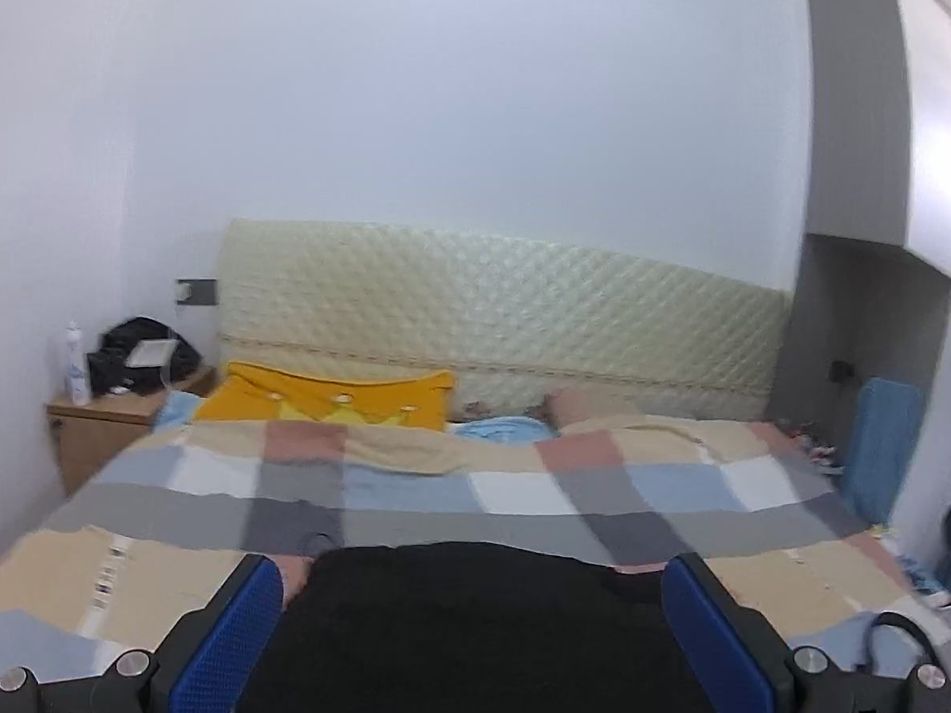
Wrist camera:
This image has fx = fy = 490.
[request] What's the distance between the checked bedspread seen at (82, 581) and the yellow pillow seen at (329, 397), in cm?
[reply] 75.0
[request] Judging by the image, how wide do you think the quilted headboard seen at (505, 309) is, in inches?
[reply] 18.7
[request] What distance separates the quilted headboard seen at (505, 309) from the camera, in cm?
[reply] 132.8
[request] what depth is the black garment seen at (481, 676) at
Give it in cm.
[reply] 39.0
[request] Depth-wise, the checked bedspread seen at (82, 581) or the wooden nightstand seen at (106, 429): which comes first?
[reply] checked bedspread
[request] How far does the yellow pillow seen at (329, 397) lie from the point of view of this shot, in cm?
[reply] 118.1
